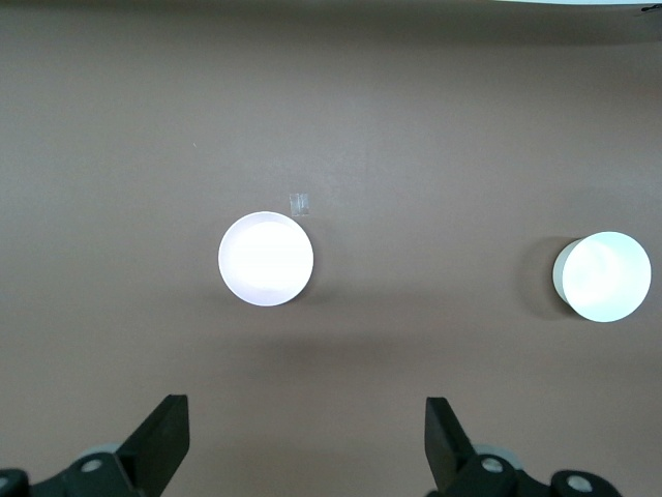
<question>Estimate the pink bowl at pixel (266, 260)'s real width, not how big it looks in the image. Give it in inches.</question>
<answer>Around 4.8 inches across.</answer>
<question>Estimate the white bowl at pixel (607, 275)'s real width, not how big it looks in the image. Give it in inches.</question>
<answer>Around 4.8 inches across.</answer>
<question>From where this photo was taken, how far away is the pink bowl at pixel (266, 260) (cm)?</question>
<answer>Looks like 54.8 centimeters.</answer>
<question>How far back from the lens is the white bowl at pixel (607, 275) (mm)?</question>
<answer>552 millimeters, roughly.</answer>
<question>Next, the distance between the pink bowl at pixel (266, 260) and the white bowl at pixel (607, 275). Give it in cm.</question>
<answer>Estimated: 47.3 centimeters.</answer>
